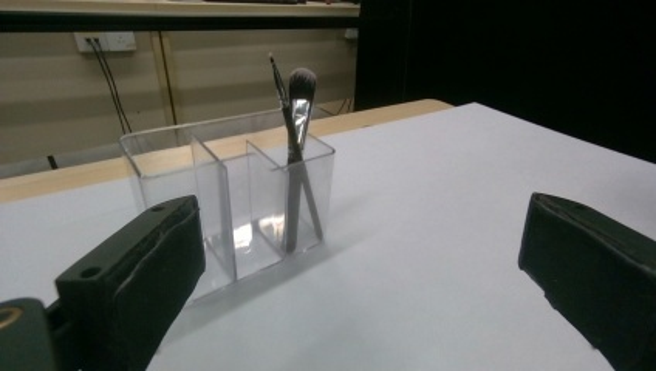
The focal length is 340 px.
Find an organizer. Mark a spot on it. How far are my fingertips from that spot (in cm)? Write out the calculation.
Where the fingertips would meet: pixel (357, 207), depth ≈ 11.4 cm
Organizer: pixel (259, 189), depth ≈ 21.2 cm
Forward = object depth − fingertip depth = 21.2 − 11.4 = 9.8 cm
Right of the fingertips ≈ -5.3 cm
Down from the fingertips ≈ -0.5 cm
Total distance = √(forward² + right² + down²) = √(9.8² + (-5.3)² + (-0.5)²) = 11.2 cm
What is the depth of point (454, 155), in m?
0.454
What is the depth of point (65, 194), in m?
0.313
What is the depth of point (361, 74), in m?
1.462
